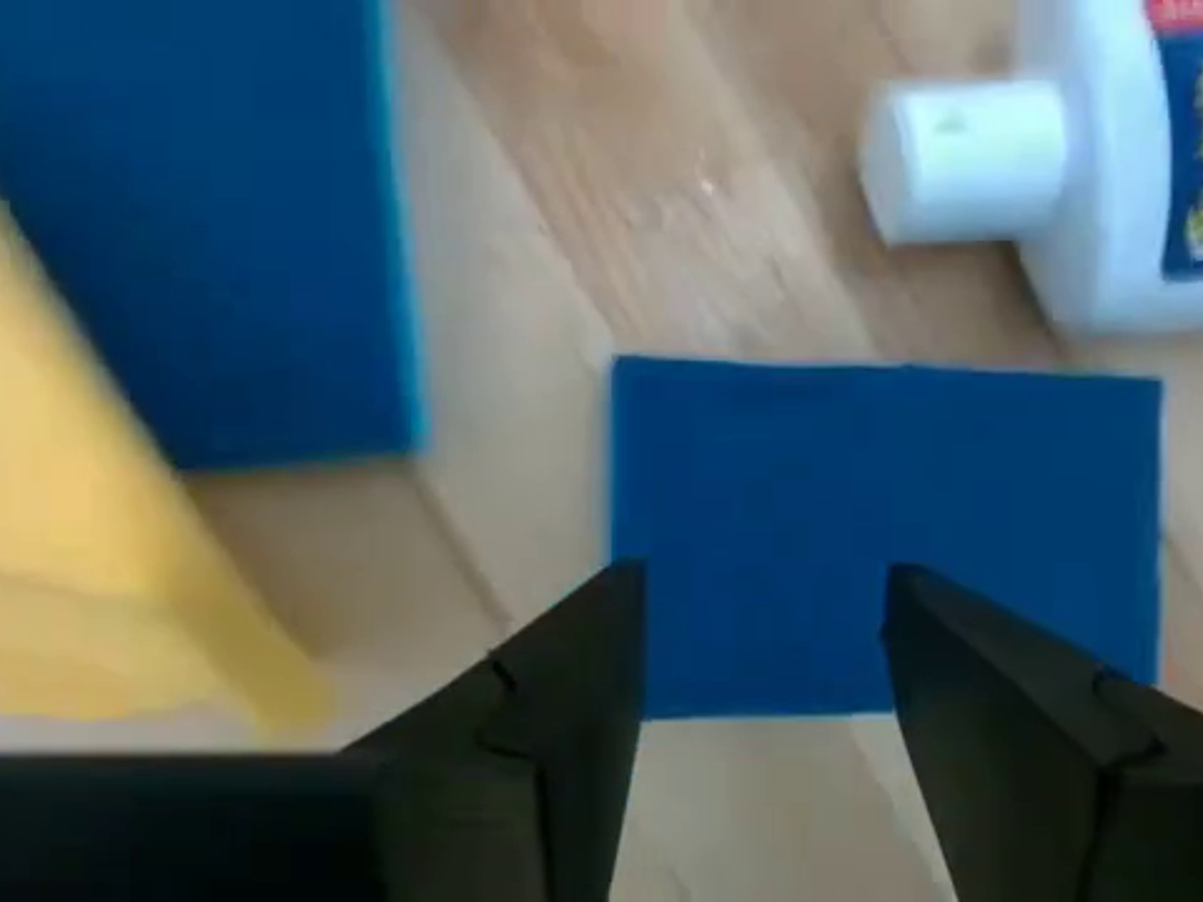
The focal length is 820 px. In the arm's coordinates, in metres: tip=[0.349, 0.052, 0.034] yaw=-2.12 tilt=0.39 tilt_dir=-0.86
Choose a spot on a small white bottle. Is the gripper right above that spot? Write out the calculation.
Small white bottle: at (1189, 159)
Spot straight below the gripper: (722, 560)
Error right in the image ≈ 0.074 m
Error up in the image ≈ 0.067 m
Image right, in the arm's axes = (cos(yaw), sin(yaw)) = (cos(-2.12), sin(-2.12)) = (-0.522, -0.853)
Image up, in the arm's axes = (-sin(yaw), cos(yaw)) = (0.853, -0.522)
Move = error right · image right + error up · image up = 0.074 · (-0.522, -0.853) + 0.067 · (0.853, -0.522) = (0.019, -0.098) m
Goal = tip + move = (0.349, 0.052) + (0.019, -0.098) = (0.368, -0.046) m
Length of the move = √(0.019² + (-0.098)²) = 0.100 m
Lined up (within 0.02 m)? 0.100 ≥ 0.02, so no
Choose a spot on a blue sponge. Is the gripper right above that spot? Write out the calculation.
Blue sponge: at (810, 474)
Spot straight below the gripper: (722, 560)
Error right in the image ≈ 0.017 m
Error up in the image ≈ 0.015 m
Image right, in the arm's axes = (cos(yaw), sin(yaw)) = (cos(-2.12), sin(-2.12)) = (-0.522, -0.853)
Image up, in the arm's axes = (-sin(yaw), cos(yaw)) = (0.853, -0.522)
Move = error right · image right + error up · image up = 0.017 · (-0.522, -0.853) + 0.015 · (0.853, -0.522) = (0.004, -0.022) m
Goal = tip + move = (0.349, 0.052) + (0.004, -0.022) = (0.353, 0.030) m
Length of the move = √(0.004² + (-0.022)²) = 0.022 m
Lined up (within 0.02 m)? 0.022 ≥ 0.02, so no
